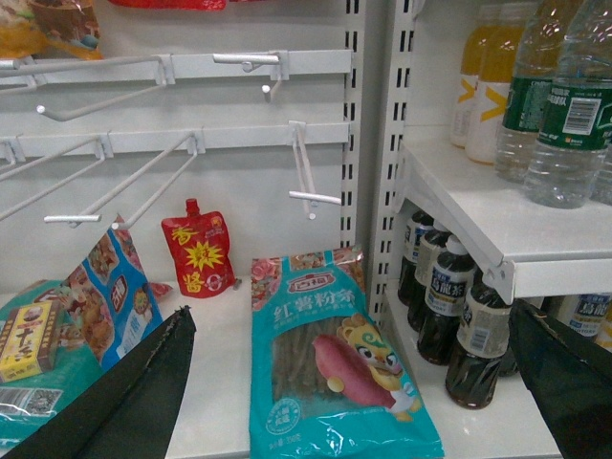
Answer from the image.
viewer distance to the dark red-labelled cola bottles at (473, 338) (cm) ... 47.1
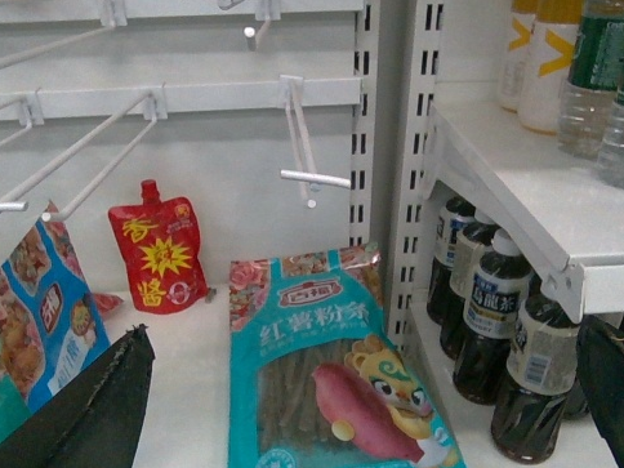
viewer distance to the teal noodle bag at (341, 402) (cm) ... 46.8
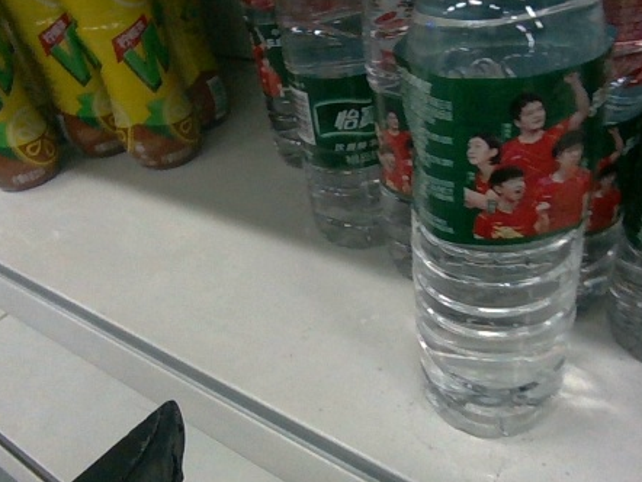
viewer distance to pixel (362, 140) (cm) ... 32.6
